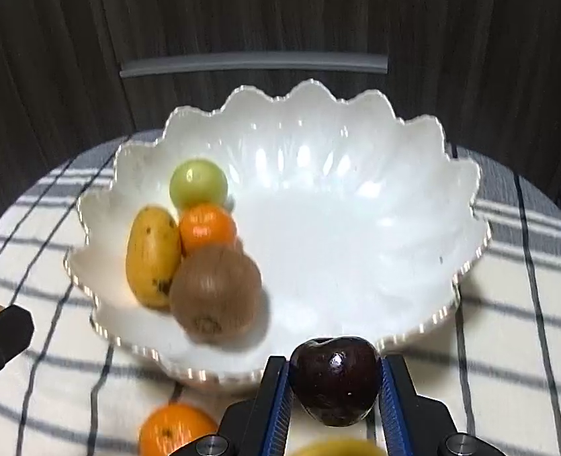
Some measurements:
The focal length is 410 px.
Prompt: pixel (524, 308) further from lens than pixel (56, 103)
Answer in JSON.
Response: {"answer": false}

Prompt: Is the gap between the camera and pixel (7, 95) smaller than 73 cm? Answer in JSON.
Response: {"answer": false}

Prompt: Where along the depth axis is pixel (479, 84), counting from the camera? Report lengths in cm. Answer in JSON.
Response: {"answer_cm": 68.9}

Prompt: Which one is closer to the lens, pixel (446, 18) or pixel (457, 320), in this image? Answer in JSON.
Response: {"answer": "pixel (457, 320)"}

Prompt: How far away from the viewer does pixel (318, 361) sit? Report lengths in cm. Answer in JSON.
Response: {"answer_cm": 10.7}

